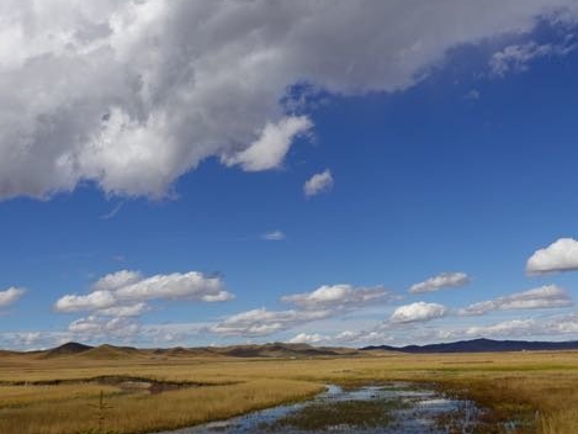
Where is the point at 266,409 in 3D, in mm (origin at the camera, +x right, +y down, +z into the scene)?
(-1793, 15583, 52509)

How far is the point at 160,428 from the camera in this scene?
4048 centimetres

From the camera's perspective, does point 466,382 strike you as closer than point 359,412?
No

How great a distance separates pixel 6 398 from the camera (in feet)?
198

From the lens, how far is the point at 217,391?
63.2 metres

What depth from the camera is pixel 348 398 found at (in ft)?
203

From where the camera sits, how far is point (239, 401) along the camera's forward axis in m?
55.5

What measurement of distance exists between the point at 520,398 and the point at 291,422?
18.4m

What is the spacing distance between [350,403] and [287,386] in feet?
61.6

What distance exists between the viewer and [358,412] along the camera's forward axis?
48655mm

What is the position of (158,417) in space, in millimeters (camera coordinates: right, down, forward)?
(-8740, 13444, 43563)

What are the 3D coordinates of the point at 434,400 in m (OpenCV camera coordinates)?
(12.78, 16.17, 57.56)

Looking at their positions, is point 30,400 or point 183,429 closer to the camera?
point 183,429

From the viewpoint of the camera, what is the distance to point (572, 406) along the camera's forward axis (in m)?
38.0

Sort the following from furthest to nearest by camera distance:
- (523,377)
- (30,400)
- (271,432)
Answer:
1. (523,377)
2. (30,400)
3. (271,432)

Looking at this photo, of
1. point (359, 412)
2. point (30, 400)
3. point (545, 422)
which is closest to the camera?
point (545, 422)

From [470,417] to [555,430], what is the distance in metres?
13.0

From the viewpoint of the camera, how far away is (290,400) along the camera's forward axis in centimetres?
5968

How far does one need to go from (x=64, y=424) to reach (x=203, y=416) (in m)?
10.2

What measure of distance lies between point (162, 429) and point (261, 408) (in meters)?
14.0

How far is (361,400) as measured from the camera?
59896 millimetres

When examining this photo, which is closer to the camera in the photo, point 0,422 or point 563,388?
point 0,422

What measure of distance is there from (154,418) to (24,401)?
20.3 metres
